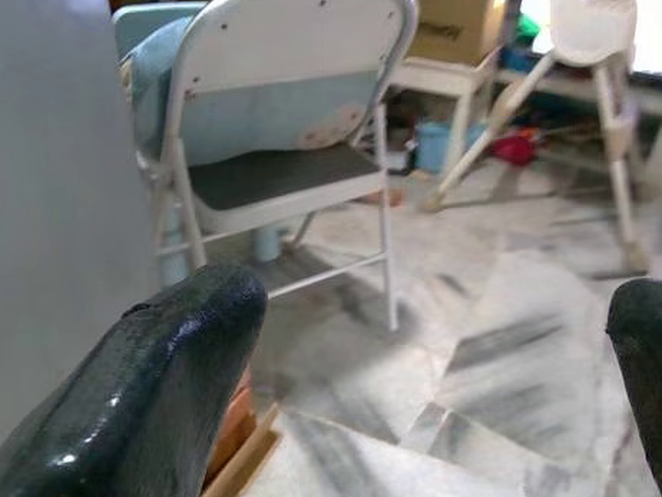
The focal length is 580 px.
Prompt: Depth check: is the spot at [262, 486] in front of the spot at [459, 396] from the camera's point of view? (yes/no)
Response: yes

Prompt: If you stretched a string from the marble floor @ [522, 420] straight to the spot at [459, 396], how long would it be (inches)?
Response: 5.2

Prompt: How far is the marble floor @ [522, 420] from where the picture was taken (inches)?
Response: 43.6

